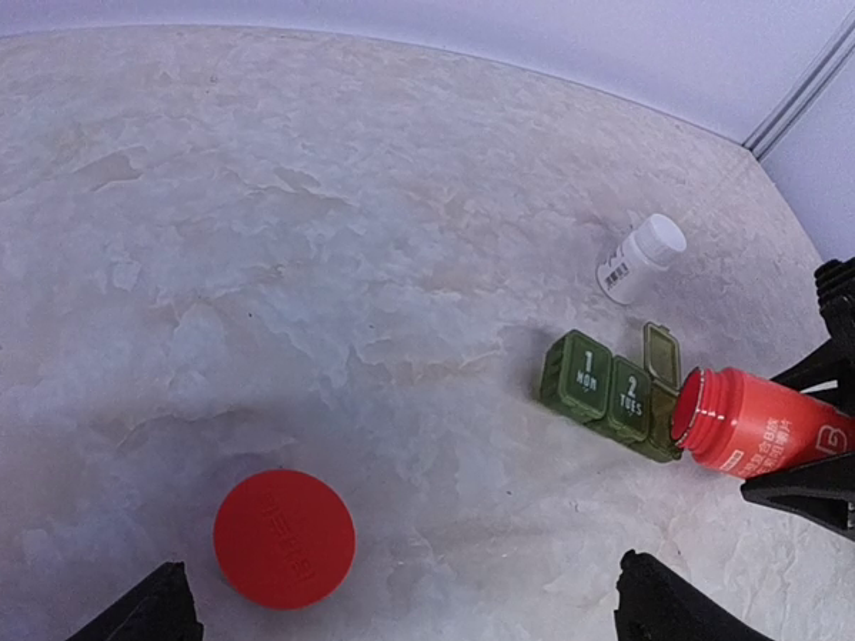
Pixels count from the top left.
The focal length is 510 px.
Query: Determine which is closer to the fingertips between the round red cap at column 286, row 538 and the small white bottle at column 657, row 243.
Result: the round red cap
Query: How far left or right of the fingertips is the red-orange bottle at column 742, row 424 (cm)?
Result: right by 15.7 centimetres
Query: After a 4 centimetres push forward along its pointing axis, is the end effector still shy of the red-orange bottle at column 742, row 424? Yes or no?
Result: yes
